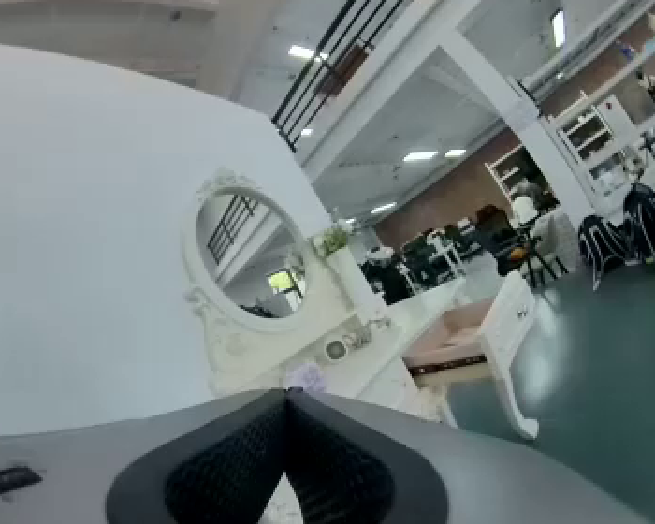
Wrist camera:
Estimate the real-world distance between point column 204, row 6 and point column 294, row 307.
approximately 15.6 feet
What's the distance from my viewpoint to point column 294, row 307?
approximately 3.6 feet
Need depth of point column 511, row 253 from the camera.
approximately 9.6 feet
From point column 511, row 253, how far is point column 236, row 145?
approximately 10.0 feet
Estimate the distance that separates point column 392, row 6 and point column 103, row 167.
approximately 11.1 feet
